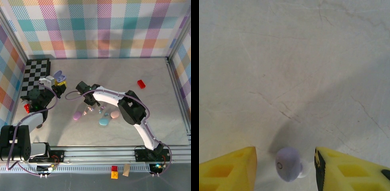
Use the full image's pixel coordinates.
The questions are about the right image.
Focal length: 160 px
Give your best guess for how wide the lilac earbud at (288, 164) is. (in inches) 0.6 in
